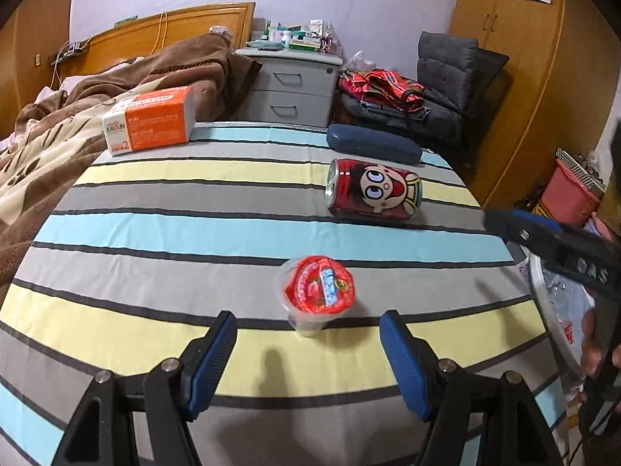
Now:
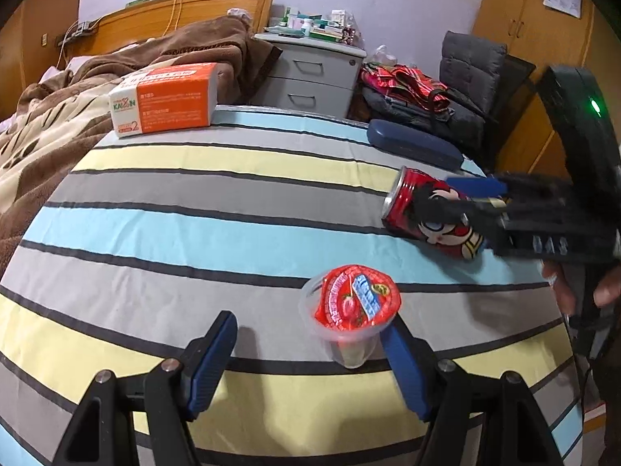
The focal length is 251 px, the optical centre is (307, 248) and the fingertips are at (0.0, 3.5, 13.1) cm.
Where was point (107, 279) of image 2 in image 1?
[104, 264]
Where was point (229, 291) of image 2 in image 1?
[195, 268]
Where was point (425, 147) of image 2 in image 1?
[381, 144]
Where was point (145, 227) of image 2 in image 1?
[134, 226]
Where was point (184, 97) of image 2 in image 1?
[164, 119]
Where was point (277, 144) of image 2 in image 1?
[243, 154]
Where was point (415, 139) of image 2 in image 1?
[372, 138]
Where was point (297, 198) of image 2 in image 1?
[254, 196]
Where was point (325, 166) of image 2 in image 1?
[284, 169]
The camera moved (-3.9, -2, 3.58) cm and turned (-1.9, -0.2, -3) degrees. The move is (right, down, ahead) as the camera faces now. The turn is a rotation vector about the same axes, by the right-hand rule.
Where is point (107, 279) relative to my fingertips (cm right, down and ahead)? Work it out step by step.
Match in image 1: (104, 264)
Lens distortion: too large to triangulate
Estimated depth ~ 12.1 cm
Right of the camera ~ -12.7 cm
Down from the camera ~ 2.0 cm
From the fingertips = (right, down, depth) - fingertips = (-12.7, 2.0, 12.1) - (0.0, 3.5, 13.1) = (-12.7, -1.5, -1.0) cm
Between the fingers? no
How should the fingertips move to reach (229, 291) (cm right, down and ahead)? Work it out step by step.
Match in image 1: (195, 268)
Lens distortion: small
With the camera's turn undone = (195, 268) rotated by (1.9, 0.2, 3) degrees = (196, 254)
Disparity in y = 254 - 291 = -37 px
Pixels from centre = 254 - 248 = 6 px
Depth = (focal length * move down - pixels from centre * move ahead) / disparity = (251 * (-2) - 6 * 3.58) / (-37) = (-502 - 21.48) / (-37) = -523.48 / (-37) = 14.1 cm
Right of the camera ~ -4.6 cm
Down from the camera ~ 2.5 cm
From the fingertips = (right, down, depth) - fingertips = (-4.6, 2.5, 14.1) - (0.0, 3.5, 13.1) = (-4.6, -1.0, 1.0) cm
Between the fingers? maybe
